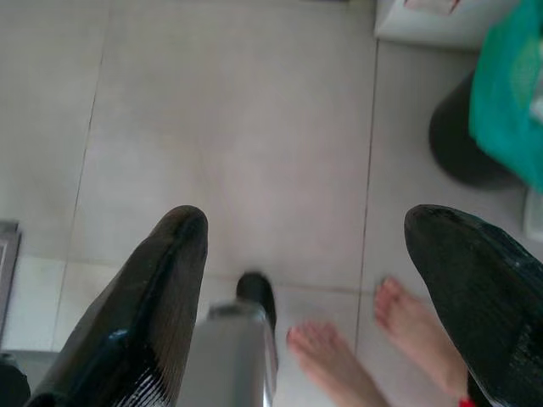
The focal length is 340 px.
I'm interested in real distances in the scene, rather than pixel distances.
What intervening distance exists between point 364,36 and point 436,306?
707 millimetres

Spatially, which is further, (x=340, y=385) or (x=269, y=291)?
(x=269, y=291)

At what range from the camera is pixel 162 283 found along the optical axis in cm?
6.5

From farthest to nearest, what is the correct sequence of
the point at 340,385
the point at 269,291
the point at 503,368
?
1. the point at 269,291
2. the point at 340,385
3. the point at 503,368

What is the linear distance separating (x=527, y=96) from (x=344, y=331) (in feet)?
1.547

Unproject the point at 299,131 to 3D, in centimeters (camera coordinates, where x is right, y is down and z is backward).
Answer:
(5.8, -12.9, -66.8)

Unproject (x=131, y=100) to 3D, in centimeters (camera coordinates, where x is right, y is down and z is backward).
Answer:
(-28.2, -19.7, -69.7)

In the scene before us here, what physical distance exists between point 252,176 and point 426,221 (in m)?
0.581

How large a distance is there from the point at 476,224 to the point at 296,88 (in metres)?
0.639

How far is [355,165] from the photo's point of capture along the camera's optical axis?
2.159 ft

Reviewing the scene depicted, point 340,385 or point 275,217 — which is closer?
point 340,385

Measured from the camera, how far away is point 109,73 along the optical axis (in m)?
0.708

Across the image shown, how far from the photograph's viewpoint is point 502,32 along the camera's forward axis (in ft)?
1.398

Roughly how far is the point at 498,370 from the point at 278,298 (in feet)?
1.970

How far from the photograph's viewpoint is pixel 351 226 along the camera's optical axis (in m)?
0.650

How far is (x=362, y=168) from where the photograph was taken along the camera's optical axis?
2.157ft

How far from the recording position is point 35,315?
25.73 inches

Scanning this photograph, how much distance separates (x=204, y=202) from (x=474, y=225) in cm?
61.2

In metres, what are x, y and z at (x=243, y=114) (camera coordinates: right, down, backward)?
(-0.052, -0.165, -0.677)

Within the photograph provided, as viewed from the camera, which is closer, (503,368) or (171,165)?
(503,368)

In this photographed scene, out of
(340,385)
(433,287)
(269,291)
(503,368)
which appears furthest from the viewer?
(269,291)

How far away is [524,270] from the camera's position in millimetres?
63

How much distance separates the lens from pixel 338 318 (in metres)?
0.641
